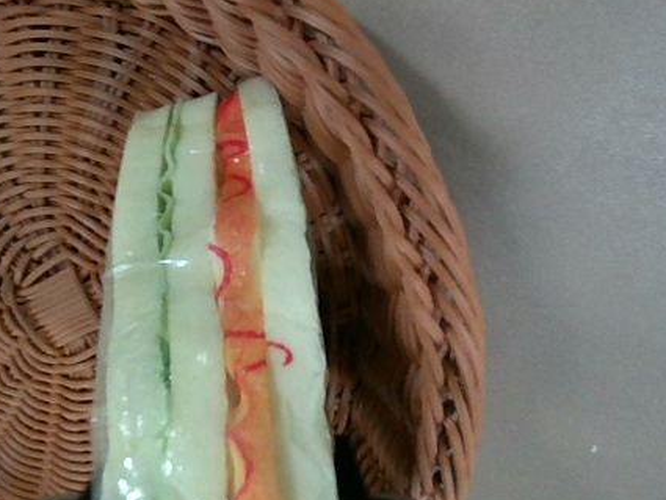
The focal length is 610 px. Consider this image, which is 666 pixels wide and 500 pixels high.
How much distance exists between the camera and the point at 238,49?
164 millimetres

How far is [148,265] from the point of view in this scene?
0.14m

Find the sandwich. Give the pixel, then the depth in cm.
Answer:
(217,348), 13.4 cm

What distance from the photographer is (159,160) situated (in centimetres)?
15.6

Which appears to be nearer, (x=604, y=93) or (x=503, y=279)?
(x=604, y=93)

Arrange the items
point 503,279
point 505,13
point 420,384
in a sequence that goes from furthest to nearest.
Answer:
point 503,279
point 505,13
point 420,384

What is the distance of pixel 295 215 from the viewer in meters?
0.15

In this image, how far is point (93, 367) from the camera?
0.22 metres

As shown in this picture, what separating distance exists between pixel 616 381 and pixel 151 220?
15.2cm

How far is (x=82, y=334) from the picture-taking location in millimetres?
219

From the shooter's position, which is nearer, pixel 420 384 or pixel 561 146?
pixel 420 384

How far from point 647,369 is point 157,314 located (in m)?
0.15

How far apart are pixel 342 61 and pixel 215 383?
3.09 inches

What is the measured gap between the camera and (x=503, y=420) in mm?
211

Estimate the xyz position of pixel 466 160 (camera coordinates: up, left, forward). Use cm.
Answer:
(2.8, -4.1, 18.9)

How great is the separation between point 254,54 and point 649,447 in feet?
0.57

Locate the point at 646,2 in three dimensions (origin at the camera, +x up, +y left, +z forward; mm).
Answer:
(69, -87, 168)

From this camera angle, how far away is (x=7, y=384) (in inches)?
9.14
